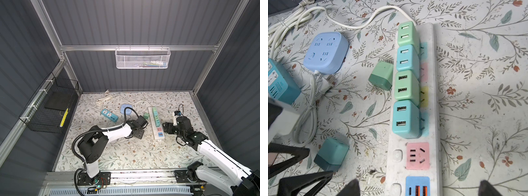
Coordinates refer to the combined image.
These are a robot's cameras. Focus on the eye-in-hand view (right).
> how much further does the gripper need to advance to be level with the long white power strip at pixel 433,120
12.4cm
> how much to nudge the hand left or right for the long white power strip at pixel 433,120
Right by 2.3cm
